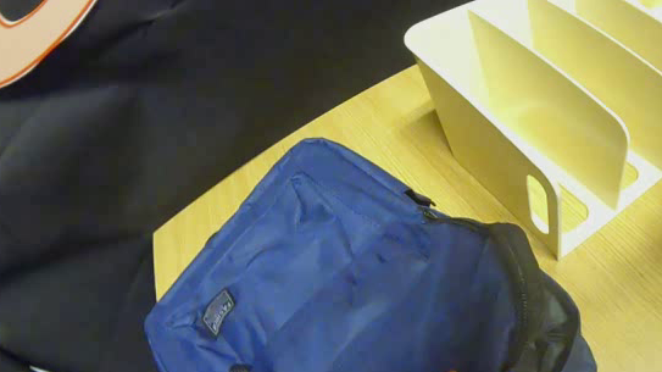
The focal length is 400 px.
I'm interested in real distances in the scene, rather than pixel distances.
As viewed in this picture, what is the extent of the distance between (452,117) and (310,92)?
308 millimetres

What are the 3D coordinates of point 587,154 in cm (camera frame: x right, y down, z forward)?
(24.9, -4.2, 32.6)

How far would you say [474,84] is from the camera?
0.45m

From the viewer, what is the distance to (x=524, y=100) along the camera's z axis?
388mm

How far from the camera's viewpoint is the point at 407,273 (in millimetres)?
333

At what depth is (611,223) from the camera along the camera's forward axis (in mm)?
329

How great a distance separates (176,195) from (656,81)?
72.3 cm

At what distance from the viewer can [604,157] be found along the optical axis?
0.981 ft

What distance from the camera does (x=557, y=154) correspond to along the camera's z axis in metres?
0.39

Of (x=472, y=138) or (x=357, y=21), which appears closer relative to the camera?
(x=472, y=138)

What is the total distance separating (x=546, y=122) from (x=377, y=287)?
0.27 m

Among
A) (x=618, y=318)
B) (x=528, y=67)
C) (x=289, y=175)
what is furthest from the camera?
(x=289, y=175)

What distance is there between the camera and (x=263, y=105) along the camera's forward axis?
615 mm

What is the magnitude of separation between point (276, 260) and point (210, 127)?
0.32 m

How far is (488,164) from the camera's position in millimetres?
370

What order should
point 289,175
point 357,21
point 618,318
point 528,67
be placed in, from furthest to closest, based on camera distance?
1. point 357,21
2. point 289,175
3. point 528,67
4. point 618,318

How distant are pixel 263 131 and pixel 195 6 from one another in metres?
0.28

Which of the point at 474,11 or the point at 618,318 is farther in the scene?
the point at 474,11

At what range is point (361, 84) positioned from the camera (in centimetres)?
65.8

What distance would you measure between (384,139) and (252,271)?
30.3 cm

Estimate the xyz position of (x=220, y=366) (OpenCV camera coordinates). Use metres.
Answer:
(-0.123, 0.188, 0.337)

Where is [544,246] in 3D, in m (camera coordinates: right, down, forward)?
(0.217, 0.071, 0.352)

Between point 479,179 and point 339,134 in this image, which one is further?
point 339,134
